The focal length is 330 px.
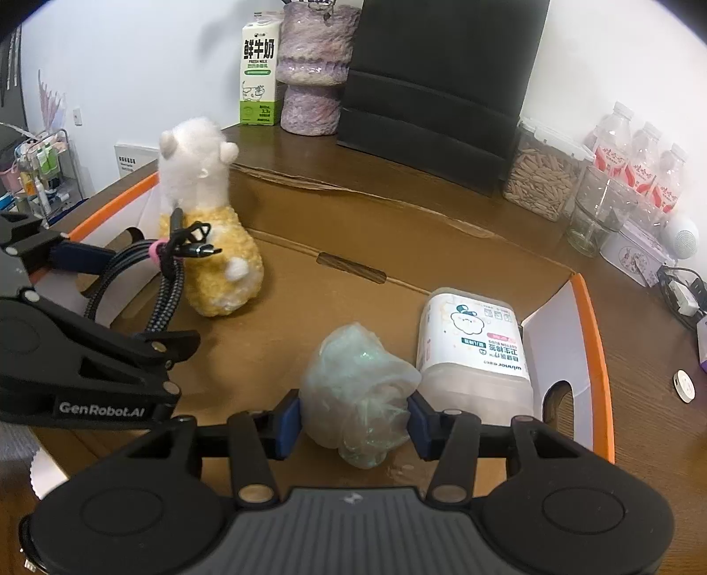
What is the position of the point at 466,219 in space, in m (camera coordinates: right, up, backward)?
(0.134, 0.119, -0.365)

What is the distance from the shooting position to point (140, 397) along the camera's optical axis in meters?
0.095

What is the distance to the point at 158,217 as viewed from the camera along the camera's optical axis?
8.60 inches

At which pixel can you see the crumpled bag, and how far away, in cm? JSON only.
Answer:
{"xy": [358, 393], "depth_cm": 12.2}

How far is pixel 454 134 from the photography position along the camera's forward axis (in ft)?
1.271

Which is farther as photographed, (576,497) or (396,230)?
(396,230)

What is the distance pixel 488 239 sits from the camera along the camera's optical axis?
0.206 m

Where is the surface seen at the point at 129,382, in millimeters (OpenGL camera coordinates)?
(-81, -23, -97)

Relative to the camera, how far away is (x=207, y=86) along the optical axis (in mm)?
595

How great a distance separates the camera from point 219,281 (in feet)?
0.586

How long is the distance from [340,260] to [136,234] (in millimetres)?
166

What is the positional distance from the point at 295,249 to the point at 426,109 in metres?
0.297

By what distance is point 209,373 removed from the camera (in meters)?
0.189

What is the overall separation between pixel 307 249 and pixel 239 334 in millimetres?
98

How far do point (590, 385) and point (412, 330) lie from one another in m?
0.128

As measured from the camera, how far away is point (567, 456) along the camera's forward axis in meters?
0.068

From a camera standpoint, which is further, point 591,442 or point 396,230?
point 396,230

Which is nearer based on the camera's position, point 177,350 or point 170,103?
point 177,350
